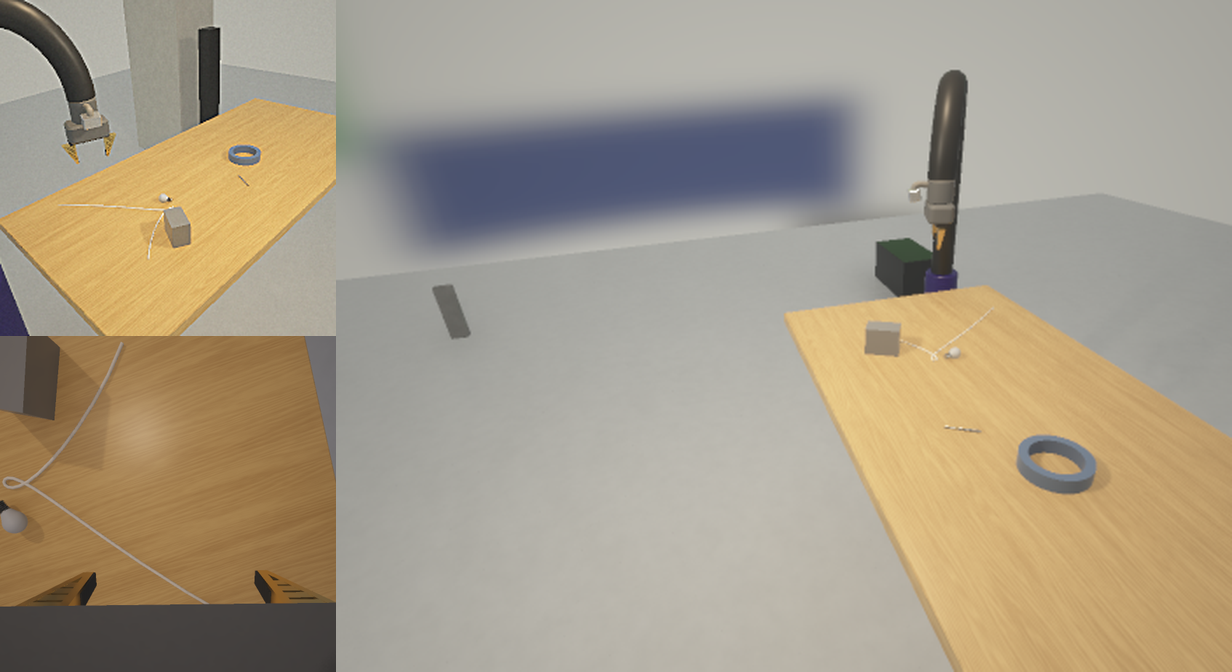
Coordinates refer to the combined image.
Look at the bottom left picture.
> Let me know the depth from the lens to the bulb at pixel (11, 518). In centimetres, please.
Its depth is about 28.1 cm.
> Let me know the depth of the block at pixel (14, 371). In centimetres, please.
Its depth is about 21.6 cm.
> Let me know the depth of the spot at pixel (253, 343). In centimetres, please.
Its depth is about 26.2 cm.
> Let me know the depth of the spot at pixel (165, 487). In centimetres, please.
Its depth is about 29.3 cm.
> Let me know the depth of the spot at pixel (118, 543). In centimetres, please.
Its depth is about 30.8 cm.
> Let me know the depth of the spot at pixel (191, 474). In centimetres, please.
Its depth is about 29.0 cm.
